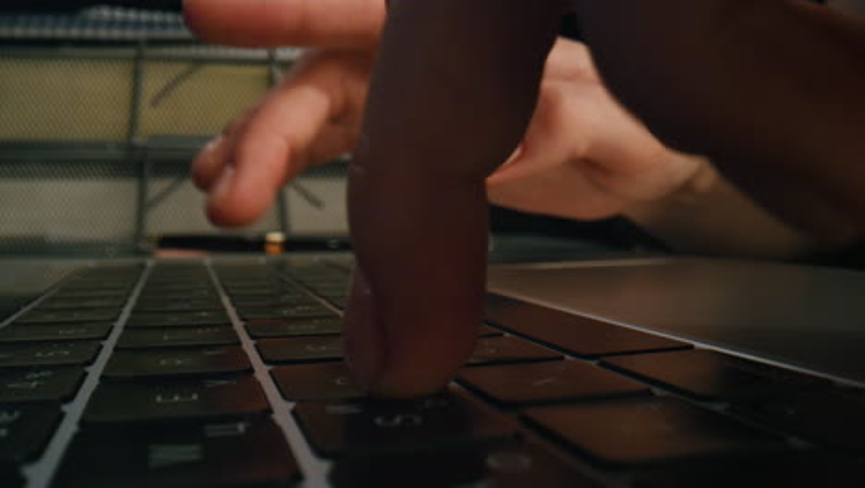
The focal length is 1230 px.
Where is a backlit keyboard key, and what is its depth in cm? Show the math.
Pixel: (398, 424)
Endpoints: (302, 426), (512, 422)
Apparent span = sqrt((512 - 302)^2 + (426 - 422)^2) = 210 px
Actual span ≈ 1.5 cm
Distance = focal length * actual span / apparent span = 1230 * 1.5 / 210 = 8.8 cm
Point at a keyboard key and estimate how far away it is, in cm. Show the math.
Pixel: (647, 431)
Endpoints: (527, 418), (784, 444)
Apparent span = sqrt((784 - 527)^2 + (444 - 418)^2) = 258 px
Actual span ≈ 1.8 cm
Distance = focal length * actual span / apparent span = 1230 * 1.8 / 258 = 8.6 cm
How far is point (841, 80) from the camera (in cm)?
7.7
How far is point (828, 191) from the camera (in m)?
0.08
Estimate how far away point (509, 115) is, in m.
0.10
